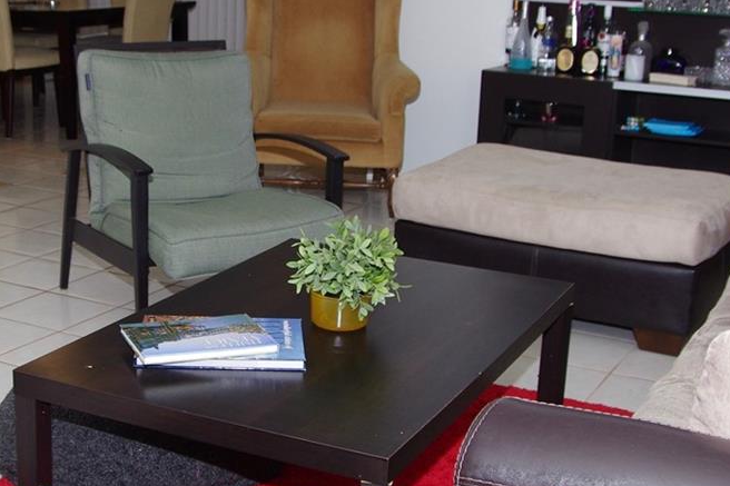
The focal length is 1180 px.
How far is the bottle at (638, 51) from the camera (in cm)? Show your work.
Edges: (642, 21), (634, 82)
Physical size: about 27.1 cm
Apparent size = sqrt((642 - 634)^2 + (82 - 21)^2) = 62 px
Depth = focal length * physical size / apparent size = 1180 * 27.1 / 62 = 515.8 cm
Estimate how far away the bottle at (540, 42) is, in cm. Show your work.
Edges: (540, 5), (542, 72)
Physical size: about 30.8 cm
Apparent size = sqrt((542 - 540)^2 + (72 - 5)^2) = 67 px
Depth = focal length * physical size / apparent size = 1180 * 30.8 / 67 = 542.4 cm
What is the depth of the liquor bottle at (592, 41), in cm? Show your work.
Edges: (591, 5), (590, 78)
Physical size: about 32.0 cm
Apparent size = sqrt((591 - 590)^2 + (78 - 5)^2) = 73 px
Depth = focal length * physical size / apparent size = 1180 * 32.0 / 73 = 517.3 cm
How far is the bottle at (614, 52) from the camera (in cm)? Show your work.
Edges: (614, 30), (610, 79)
Physical size: about 22.0 cm
Apparent size = sqrt((614 - 610)^2 + (79 - 30)^2) = 49 px
Depth = focal length * physical size / apparent size = 1180 * 22.0 / 49 = 529.8 cm
